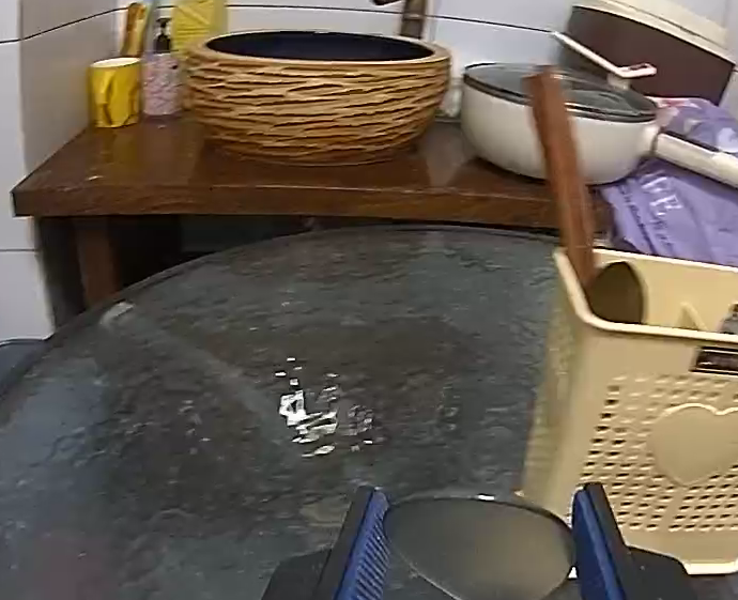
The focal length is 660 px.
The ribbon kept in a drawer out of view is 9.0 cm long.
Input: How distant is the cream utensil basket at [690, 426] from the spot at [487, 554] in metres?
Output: 0.174 m
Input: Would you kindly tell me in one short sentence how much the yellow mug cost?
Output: I'm sorry, but I can't tell the mug's price from a photo.
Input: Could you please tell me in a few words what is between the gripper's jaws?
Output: A smooth, rounded greyish object
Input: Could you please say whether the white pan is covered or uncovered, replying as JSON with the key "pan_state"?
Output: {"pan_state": "covered"}
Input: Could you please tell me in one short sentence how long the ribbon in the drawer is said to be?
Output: The ribbon is said to be 9.0 cm long.
